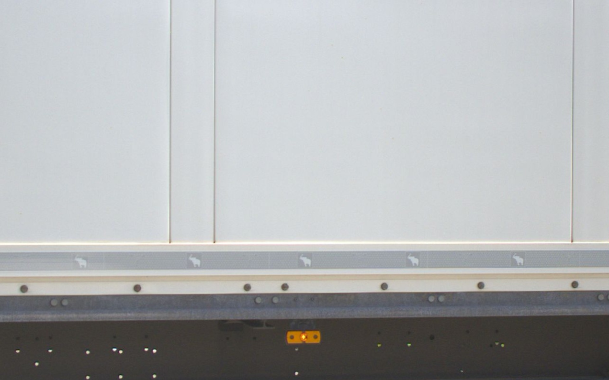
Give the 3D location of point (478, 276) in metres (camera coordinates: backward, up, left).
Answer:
(-4.83, -0.25, -0.51)

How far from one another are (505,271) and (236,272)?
2.62 ft

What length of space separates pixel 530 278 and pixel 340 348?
60cm

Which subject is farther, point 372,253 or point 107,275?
point 372,253

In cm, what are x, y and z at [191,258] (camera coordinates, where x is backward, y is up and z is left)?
(-497, -21, 34)

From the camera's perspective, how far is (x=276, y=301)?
5.02 metres

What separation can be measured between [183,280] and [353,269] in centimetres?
49

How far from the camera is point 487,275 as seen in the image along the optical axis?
4.80 meters

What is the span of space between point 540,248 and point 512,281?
1.38 feet

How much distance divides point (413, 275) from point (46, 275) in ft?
3.47

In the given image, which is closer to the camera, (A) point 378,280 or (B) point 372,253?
(A) point 378,280

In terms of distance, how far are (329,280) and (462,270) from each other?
398mm

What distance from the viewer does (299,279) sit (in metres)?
4.73

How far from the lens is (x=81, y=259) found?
4.90m

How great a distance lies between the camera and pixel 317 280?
471 centimetres

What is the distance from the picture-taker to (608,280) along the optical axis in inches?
193

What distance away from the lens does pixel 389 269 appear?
476 cm

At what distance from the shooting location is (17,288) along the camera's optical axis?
4.80 metres

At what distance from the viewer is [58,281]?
456cm

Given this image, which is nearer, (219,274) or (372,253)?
(219,274)

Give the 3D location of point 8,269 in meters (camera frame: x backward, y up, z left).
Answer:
(-4.56, -0.22, 0.82)
